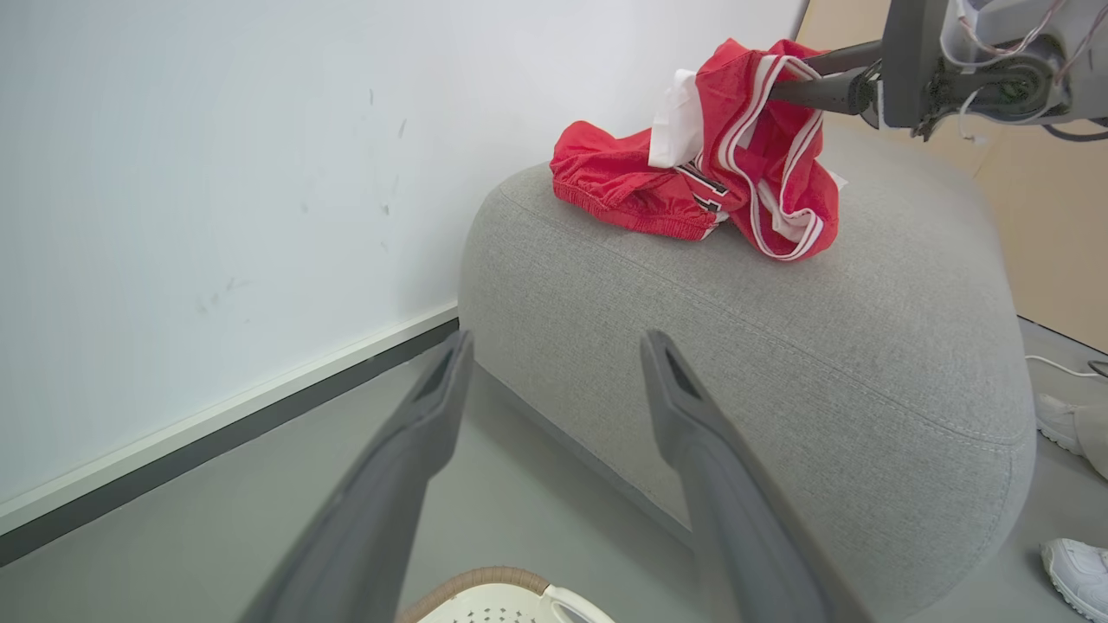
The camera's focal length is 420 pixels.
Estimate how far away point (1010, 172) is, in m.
1.051
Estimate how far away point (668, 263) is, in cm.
35.5
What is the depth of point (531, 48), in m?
0.543
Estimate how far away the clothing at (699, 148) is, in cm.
34.2
